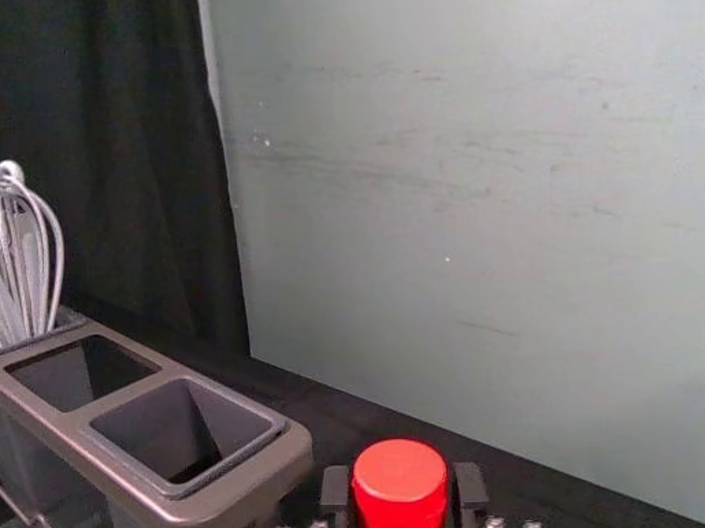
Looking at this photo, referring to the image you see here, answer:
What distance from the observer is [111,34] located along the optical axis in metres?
0.816

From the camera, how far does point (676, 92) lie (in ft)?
1.784

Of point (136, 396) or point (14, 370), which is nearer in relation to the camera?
point (136, 396)

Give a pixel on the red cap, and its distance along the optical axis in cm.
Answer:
(399, 491), 14.3 cm

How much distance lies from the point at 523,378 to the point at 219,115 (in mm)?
644

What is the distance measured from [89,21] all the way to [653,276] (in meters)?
0.832

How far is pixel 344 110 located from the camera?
78.2 cm

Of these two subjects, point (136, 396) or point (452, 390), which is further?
point (452, 390)

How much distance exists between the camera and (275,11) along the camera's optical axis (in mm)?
802

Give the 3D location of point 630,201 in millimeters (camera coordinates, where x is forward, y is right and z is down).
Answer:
(598, 312, -70)

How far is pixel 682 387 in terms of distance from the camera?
622 millimetres

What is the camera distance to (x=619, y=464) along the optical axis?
69.5 cm

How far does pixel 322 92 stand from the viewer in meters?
0.794

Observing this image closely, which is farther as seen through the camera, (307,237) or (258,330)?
(258,330)

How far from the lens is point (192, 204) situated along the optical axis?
92.5 cm

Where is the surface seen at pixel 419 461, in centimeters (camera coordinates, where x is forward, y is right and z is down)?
(15.1, 1.9, 5.6)

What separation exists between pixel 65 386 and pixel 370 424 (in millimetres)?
265

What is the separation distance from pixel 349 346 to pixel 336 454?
0.479 meters
